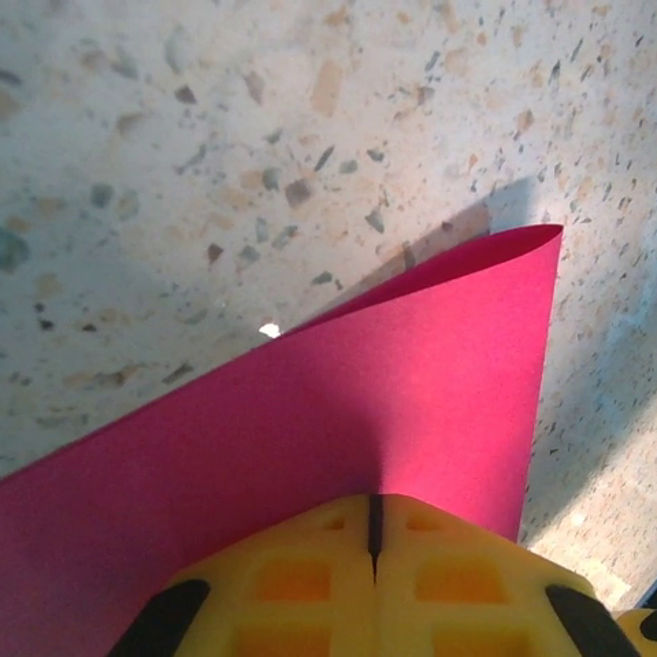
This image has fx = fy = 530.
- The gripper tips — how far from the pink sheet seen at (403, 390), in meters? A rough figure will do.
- About 0.03m
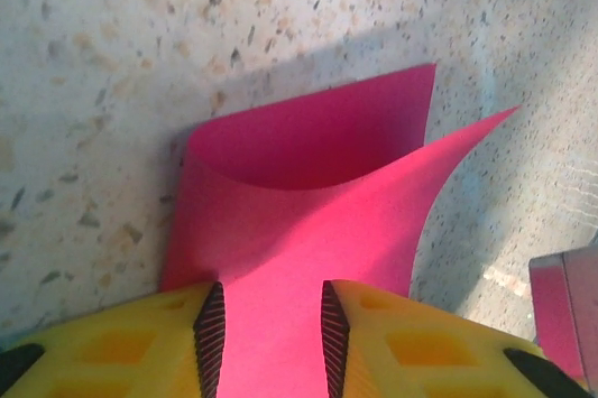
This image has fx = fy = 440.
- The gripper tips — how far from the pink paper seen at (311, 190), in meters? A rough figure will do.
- About 0.03m
